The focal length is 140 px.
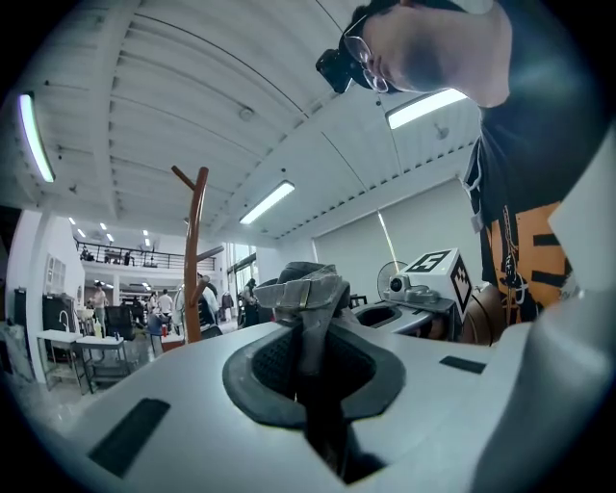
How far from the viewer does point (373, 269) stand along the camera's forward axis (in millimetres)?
2849

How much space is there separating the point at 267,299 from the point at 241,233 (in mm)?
3689

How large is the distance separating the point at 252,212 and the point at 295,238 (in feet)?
6.05

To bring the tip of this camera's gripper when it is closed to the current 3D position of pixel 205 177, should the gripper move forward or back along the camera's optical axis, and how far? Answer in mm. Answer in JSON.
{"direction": "forward", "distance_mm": 290}

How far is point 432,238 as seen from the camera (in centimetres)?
221.6

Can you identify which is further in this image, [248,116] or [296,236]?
[296,236]

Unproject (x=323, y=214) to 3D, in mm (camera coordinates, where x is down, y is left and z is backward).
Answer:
(-733, -352, -3351)

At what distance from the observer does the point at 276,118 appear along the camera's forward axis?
1202mm

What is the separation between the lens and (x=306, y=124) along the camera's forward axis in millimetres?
1302

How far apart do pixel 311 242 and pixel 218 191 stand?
90.90 inches

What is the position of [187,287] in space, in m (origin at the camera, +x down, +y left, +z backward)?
(0.103, 0.299, -0.288)

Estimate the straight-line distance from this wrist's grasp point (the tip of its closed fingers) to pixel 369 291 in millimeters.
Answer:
3174

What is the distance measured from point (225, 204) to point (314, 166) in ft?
5.49

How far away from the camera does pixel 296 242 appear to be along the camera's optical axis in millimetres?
3830

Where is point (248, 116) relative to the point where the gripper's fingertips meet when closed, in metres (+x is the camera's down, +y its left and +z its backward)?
(-1.344, 0.606, -0.990)

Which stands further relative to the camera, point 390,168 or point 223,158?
point 390,168

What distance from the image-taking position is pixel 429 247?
2247mm

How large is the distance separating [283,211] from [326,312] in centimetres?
300.5

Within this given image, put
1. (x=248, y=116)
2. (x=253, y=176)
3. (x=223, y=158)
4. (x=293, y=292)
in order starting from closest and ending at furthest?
1. (x=293, y=292)
2. (x=248, y=116)
3. (x=223, y=158)
4. (x=253, y=176)

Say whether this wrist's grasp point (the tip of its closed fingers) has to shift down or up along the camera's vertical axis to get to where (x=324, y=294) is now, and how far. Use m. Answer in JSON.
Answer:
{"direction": "up", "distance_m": 0.020}

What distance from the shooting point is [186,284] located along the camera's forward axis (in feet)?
0.95

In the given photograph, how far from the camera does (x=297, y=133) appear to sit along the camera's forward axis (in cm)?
139.9

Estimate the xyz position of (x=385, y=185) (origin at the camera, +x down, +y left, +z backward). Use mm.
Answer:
(-1192, -1516, -2565)

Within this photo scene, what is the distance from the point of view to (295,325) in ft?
0.28

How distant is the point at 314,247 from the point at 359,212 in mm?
1371

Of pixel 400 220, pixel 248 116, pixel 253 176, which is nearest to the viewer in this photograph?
pixel 248 116

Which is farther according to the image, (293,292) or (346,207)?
(346,207)
